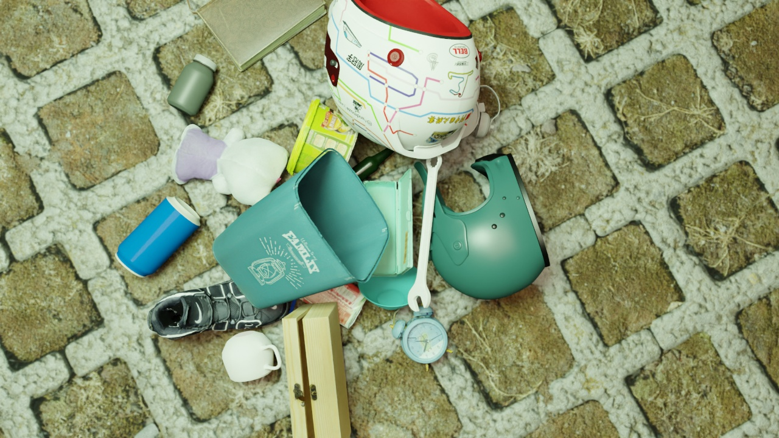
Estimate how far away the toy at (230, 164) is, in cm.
103.9
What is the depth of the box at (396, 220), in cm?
101.5
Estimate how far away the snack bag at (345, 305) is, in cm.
104.5
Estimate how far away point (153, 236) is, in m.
0.98
